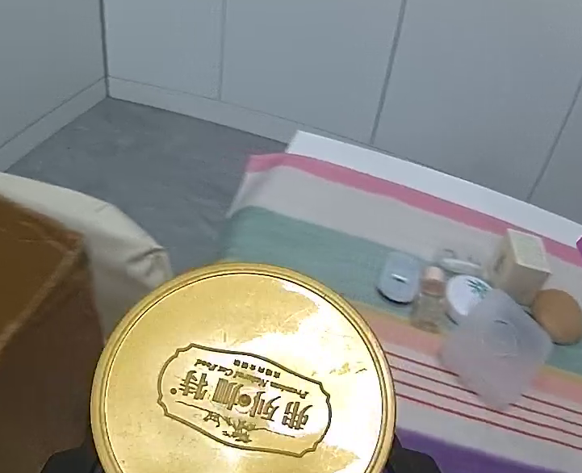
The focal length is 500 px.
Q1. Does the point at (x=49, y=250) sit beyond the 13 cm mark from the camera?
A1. Yes

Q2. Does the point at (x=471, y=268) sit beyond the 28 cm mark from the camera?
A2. Yes

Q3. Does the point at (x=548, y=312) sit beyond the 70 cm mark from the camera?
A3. No

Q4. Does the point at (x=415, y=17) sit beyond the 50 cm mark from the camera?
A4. Yes

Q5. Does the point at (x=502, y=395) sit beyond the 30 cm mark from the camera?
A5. Yes

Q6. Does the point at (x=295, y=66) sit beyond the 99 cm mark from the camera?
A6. Yes

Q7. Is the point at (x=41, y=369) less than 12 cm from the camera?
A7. No

